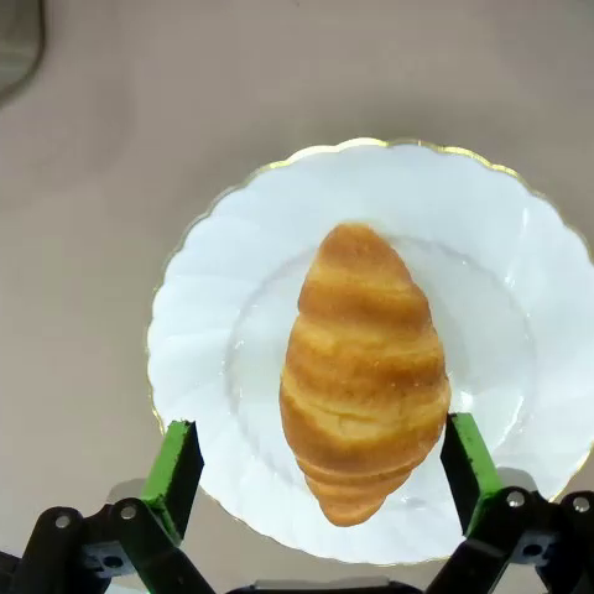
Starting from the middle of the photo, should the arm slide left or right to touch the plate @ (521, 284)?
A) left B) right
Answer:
B)
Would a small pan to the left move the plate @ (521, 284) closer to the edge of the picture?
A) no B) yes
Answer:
B)
